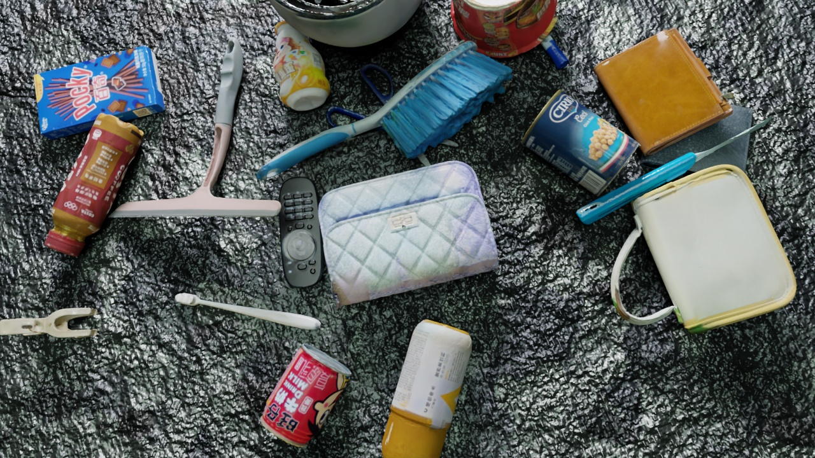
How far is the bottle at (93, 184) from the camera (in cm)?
72.0
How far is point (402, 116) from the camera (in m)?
0.670
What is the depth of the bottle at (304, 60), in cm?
72.7
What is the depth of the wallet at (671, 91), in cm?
68.3
